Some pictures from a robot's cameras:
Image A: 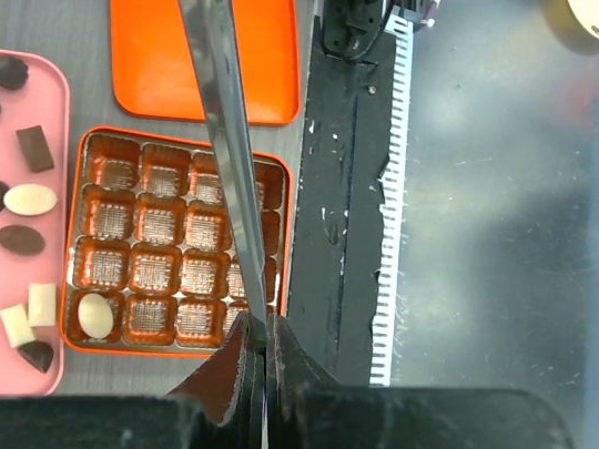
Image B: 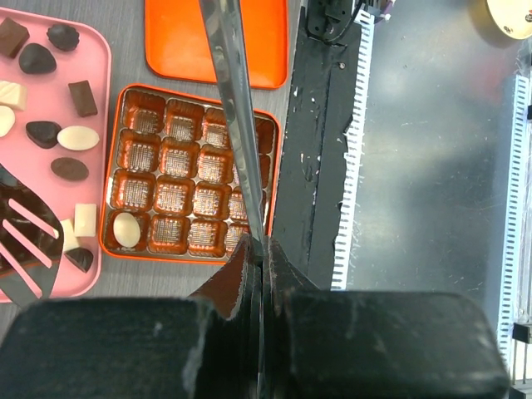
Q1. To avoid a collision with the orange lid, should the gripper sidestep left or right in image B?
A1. right

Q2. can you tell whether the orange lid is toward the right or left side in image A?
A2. left

